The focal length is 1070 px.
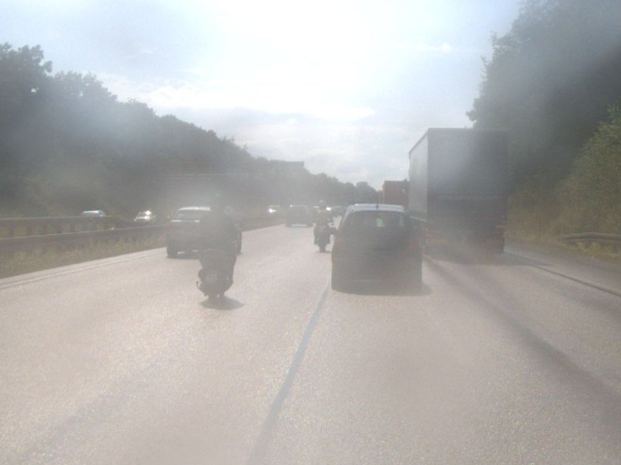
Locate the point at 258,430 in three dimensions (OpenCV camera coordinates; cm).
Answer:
(-35, 129, 742)

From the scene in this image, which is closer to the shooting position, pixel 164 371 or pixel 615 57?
pixel 164 371

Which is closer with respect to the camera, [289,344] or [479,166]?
[289,344]

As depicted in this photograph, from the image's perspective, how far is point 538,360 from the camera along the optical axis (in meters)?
10.9

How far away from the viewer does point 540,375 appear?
385 inches

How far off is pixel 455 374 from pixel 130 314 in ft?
22.1

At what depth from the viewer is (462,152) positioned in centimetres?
3362

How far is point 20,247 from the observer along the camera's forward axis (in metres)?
24.8

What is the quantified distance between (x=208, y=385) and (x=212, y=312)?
6.88 meters

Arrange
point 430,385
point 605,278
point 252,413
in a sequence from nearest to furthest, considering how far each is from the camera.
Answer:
point 252,413, point 430,385, point 605,278

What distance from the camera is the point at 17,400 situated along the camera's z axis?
867cm

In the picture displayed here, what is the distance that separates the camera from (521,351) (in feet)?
37.8

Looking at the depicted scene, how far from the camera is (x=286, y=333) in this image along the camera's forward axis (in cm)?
1296

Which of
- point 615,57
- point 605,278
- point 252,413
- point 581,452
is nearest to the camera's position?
point 581,452

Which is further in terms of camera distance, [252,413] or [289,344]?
[289,344]

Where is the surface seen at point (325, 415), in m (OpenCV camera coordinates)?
(0.12, 1.30, 8.05)

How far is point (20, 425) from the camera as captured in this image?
25.3 ft

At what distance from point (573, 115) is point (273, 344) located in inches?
2366

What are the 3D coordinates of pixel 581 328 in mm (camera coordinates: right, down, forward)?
(3532, 1188, 13842)

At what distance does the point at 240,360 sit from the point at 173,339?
7.40ft

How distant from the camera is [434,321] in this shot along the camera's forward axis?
14.5 metres

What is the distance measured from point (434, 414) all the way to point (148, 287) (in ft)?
42.4

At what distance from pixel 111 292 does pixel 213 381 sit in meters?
10.1
